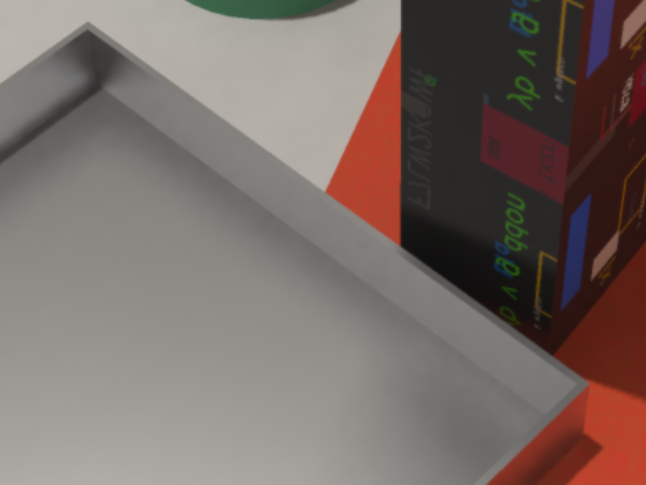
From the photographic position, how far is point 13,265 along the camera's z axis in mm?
702

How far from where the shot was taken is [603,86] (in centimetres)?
58.4

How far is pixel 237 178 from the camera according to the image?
0.716 meters

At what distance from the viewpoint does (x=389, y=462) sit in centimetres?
64.7

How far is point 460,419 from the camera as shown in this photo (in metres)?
0.657

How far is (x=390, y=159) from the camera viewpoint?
73.1 centimetres

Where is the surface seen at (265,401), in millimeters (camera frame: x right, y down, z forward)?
(-19, 53, 663)

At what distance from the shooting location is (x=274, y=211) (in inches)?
27.97

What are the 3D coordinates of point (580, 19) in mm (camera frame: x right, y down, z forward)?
(70, -61, 542)

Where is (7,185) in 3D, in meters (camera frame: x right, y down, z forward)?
(-0.113, -0.021, 0.724)

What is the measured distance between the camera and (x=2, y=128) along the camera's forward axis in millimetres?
726

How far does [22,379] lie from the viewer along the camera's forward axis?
672 mm
